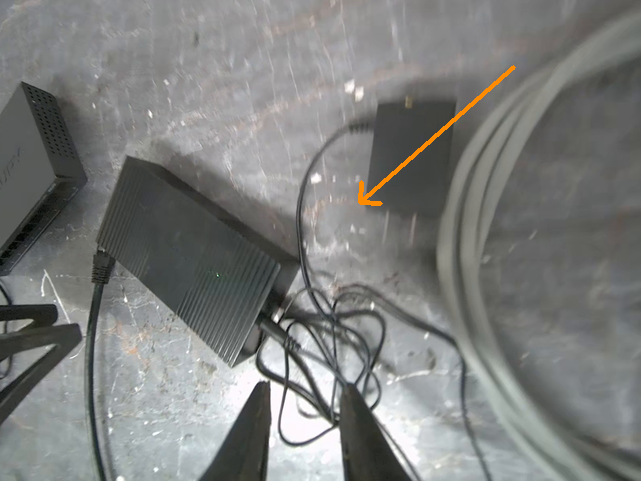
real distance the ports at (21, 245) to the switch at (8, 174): 6.5 cm
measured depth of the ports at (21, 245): 25.0 cm
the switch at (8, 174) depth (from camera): 23.3 cm
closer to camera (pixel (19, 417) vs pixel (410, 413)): Pixel (410, 413)
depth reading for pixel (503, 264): 13.8 cm
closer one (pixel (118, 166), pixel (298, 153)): Pixel (298, 153)
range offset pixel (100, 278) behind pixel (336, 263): 4.8 cm
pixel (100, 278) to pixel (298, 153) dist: 18.9 cm
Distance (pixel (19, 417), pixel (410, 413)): 38.9 cm
